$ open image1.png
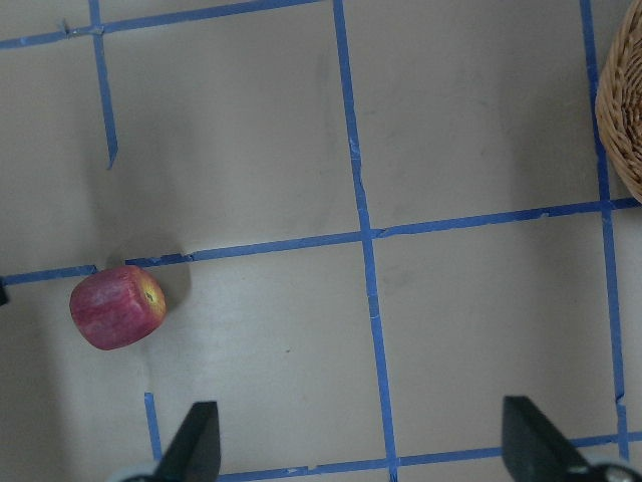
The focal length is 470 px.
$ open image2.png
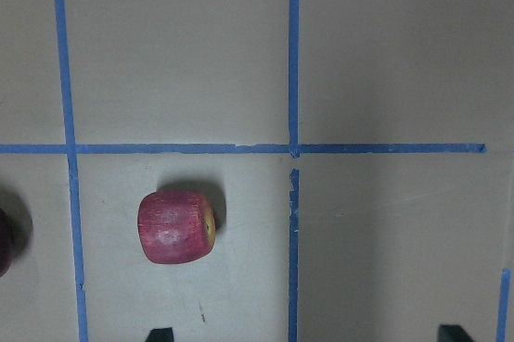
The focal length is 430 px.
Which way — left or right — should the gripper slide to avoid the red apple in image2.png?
right

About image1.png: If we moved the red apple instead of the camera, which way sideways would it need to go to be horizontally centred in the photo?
right

